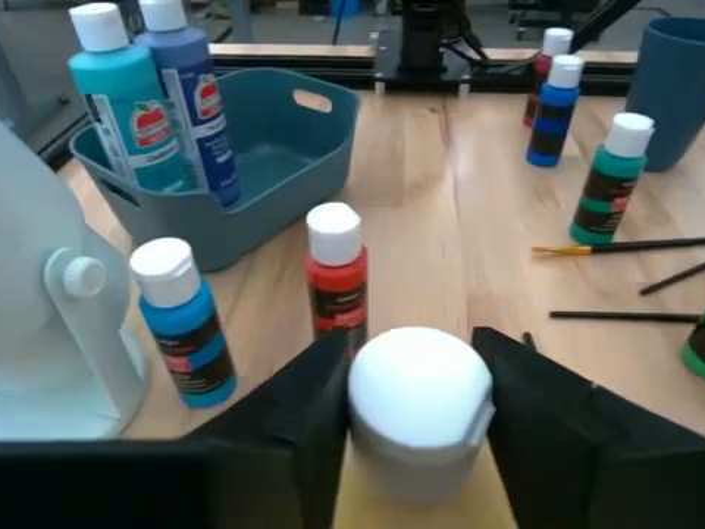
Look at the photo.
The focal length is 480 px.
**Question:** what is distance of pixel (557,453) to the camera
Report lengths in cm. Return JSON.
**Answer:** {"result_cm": 6.6}

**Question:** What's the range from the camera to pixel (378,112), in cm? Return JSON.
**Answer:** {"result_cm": 56.8}

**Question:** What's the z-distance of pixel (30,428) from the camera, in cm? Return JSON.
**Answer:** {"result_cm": 25.1}

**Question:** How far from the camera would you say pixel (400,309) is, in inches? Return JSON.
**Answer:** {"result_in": 12.8}

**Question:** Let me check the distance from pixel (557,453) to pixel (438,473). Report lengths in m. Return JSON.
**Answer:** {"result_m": 0.028}

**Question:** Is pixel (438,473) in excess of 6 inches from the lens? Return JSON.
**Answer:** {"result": false}

